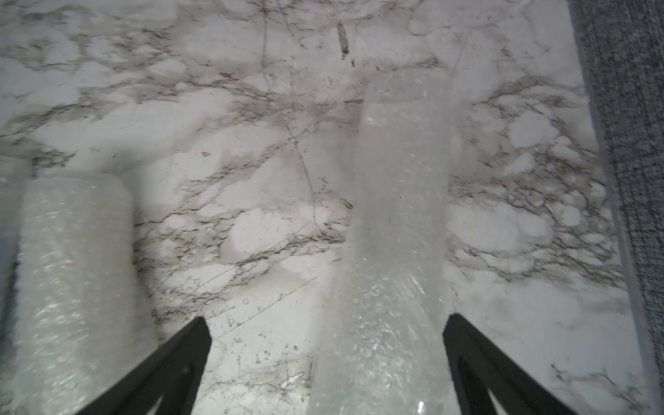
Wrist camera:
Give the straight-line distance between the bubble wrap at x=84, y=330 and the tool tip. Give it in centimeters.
20 centimeters

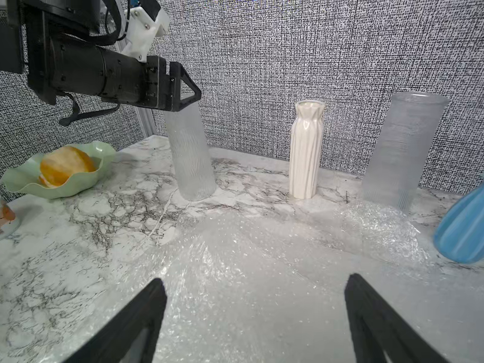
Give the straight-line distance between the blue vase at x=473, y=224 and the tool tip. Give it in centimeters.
35 centimeters

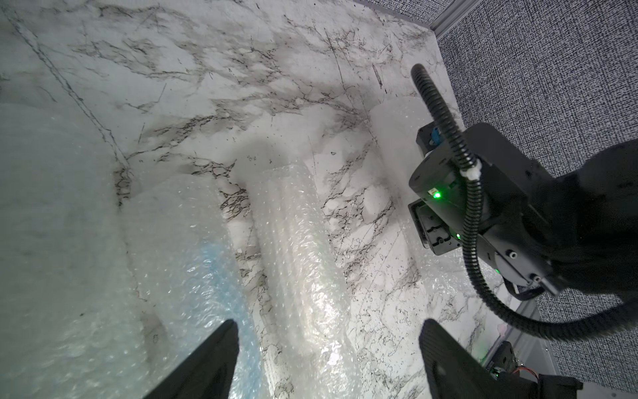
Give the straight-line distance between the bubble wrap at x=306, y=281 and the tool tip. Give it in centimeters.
11 centimeters

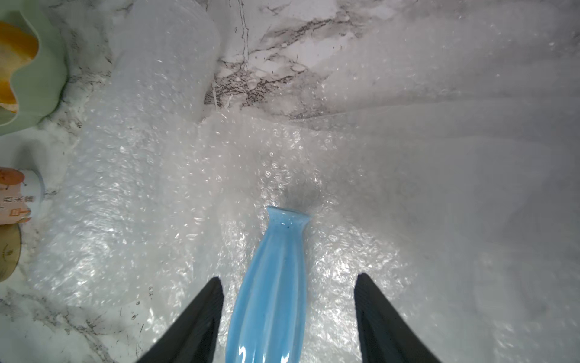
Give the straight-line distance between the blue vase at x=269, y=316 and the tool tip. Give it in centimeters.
4 centimeters

